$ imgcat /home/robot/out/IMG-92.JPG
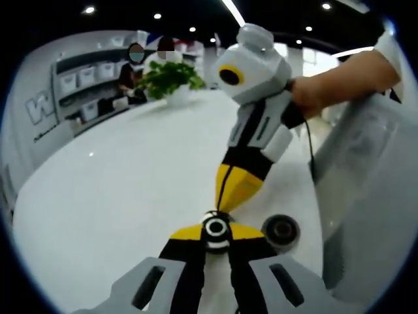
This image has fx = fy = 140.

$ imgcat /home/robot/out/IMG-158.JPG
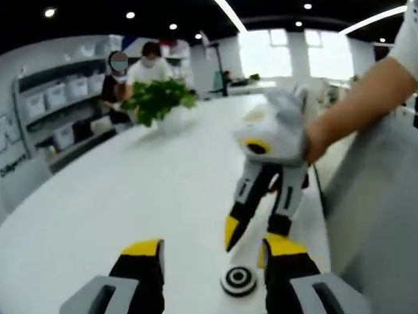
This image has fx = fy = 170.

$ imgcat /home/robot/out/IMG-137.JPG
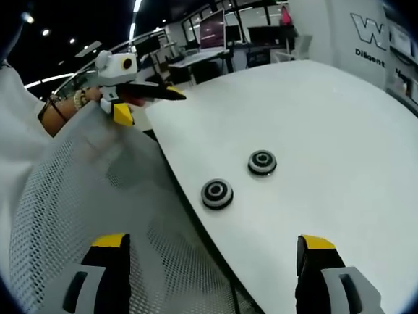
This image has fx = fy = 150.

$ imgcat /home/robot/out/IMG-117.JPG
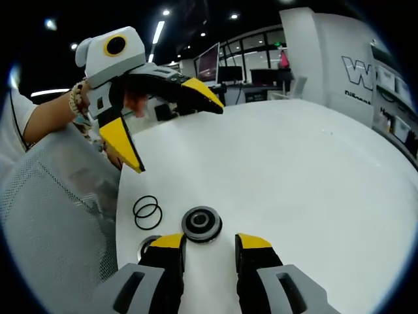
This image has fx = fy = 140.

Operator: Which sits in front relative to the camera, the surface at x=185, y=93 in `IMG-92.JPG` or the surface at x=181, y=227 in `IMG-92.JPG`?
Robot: the surface at x=181, y=227 in `IMG-92.JPG`
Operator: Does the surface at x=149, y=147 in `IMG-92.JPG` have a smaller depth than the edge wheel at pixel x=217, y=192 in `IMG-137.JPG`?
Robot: no
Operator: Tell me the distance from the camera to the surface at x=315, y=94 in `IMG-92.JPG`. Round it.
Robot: about 12 cm
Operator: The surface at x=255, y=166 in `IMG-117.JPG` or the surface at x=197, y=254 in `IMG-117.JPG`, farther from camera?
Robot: the surface at x=255, y=166 in `IMG-117.JPG`
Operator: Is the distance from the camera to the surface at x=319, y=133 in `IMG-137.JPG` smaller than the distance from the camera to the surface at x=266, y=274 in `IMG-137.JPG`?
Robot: no
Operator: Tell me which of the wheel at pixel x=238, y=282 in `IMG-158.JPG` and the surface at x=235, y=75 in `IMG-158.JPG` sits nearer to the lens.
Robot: the wheel at pixel x=238, y=282 in `IMG-158.JPG`
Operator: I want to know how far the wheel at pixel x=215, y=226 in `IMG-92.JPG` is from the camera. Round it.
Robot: about 12 cm
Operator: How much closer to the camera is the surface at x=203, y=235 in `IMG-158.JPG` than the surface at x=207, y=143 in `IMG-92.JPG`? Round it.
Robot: 7 cm
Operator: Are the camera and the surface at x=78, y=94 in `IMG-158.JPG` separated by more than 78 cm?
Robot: yes
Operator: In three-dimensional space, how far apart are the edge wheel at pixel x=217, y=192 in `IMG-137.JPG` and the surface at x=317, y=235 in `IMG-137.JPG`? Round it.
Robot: about 14 cm
